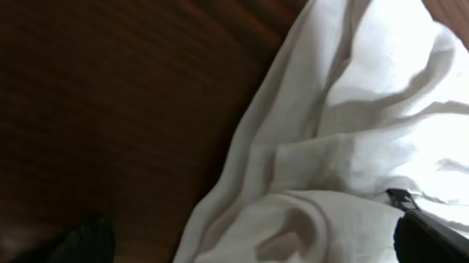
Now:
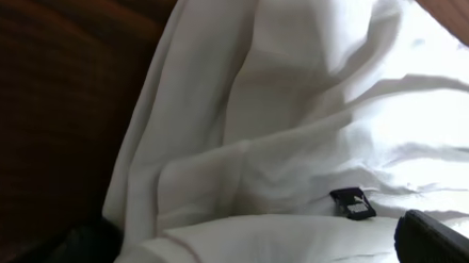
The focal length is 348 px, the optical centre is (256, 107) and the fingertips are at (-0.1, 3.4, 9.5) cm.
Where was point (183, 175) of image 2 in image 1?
[295, 153]
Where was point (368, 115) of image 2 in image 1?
[421, 128]
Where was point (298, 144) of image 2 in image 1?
[374, 143]
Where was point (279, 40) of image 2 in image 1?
[367, 60]
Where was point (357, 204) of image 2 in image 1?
[407, 203]
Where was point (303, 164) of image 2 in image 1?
[374, 161]
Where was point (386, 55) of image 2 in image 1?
[439, 82]
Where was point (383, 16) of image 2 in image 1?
[439, 50]
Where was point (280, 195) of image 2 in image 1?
[357, 184]
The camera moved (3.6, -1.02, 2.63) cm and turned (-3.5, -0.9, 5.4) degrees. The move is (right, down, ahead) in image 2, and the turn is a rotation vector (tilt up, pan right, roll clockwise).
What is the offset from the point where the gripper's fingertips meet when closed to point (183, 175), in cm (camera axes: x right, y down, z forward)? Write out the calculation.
Match in image 1: (295, 153)
Lens distortion: small
Without the rotation = (295, 153) rotated by (3.5, 0.9, -5.4) degrees = (303, 128)
Disparity in x = 303 - 183 = 120 px
Pixels from centre = 303 - 256 = 47 px
Depth = (focal length * move right - pixels from centre * move ahead) / disparity = (348 * 3.6 - 47 * 2.63) / 120 = (1252.8 - 123.61) / 120 = 1129.19 / 120 = 9.4 cm
Right of the camera = (x - centre x) * depth / focal length = (183 - 256) * 9.4 / 348 = -2.0 cm
Down from the camera = (y - centre y) * depth / focal length = (175 - 107) * 9.4 / 348 = 1.8 cm
From the fingertips = (right, down, depth) - fingertips = (-2.0, 1.8, 9.4) - (-0.1, 3.4, 9.5) = (-1.9, -1.6, -0.1) cm
Between the fingers? maybe
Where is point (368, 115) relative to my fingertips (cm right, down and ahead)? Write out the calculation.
Match in image 1: (421, 128)
Lens distortion: small
Without the rotation = (421, 128) rotated by (3.5, 0.9, -5.4) degrees = (428, 91)
Disparity in x = 428 - 368 = 60 px
Pixels from centre = 428 - 256 = 172 px
Depth = (focal length * move right - pixels from centre * move ahead) / disparity = (348 * 3.6 - 172 * 2.63) / 60 = (1252.8 - 452.36) / 60 = 800.44 / 60 = 13.3 cm
Right of the camera = (x - centre x) * depth / focal length = (368 - 256) * 13.3 / 348 = 4.3 cm
Down from the camera = (y - centre y) * depth / focal length = (115 - 107) * 13.3 / 348 = 0.3 cm
From the fingertips = (right, down, depth) - fingertips = (4.3, 0.3, 13.3) - (-0.1, 3.4, 9.5) = (4.4, -3.1, 3.8) cm
Between the fingers? no
